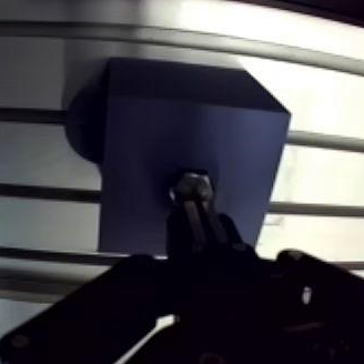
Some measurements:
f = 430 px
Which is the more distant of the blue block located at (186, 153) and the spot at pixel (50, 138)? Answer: the spot at pixel (50, 138)
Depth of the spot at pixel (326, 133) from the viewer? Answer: 25.2 cm
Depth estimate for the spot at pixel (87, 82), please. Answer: 21.9 cm
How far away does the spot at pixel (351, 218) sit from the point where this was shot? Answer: 28.9 cm
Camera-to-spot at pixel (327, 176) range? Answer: 26.7 cm
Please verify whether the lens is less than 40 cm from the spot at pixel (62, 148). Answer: yep
